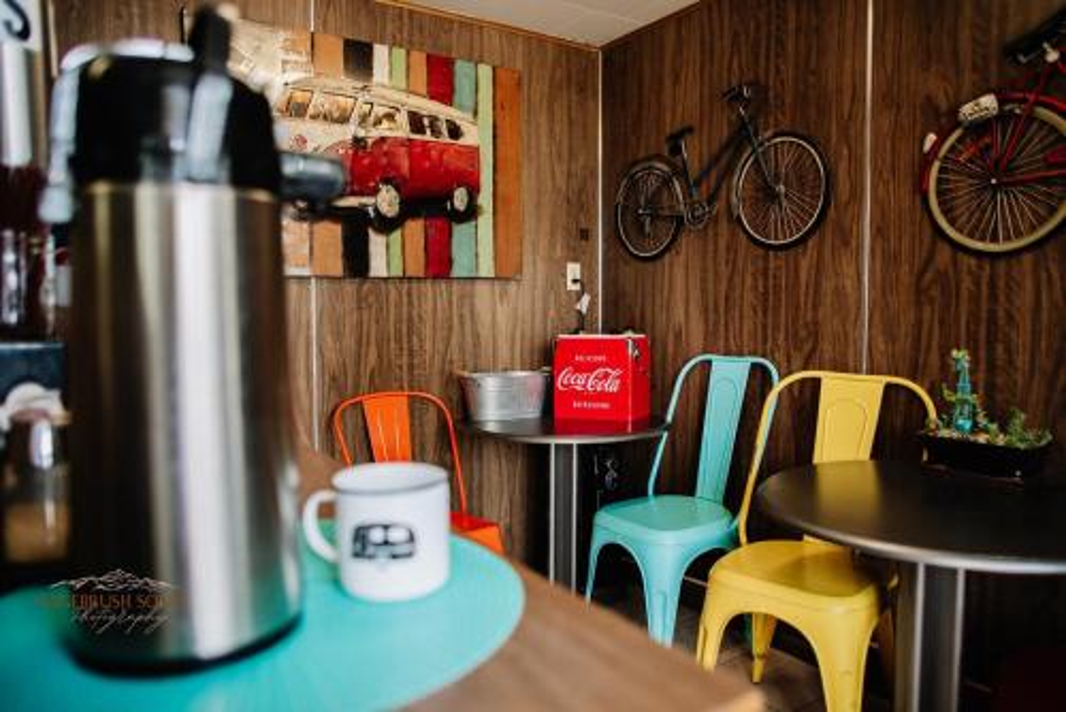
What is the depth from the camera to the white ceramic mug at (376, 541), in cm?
64.8
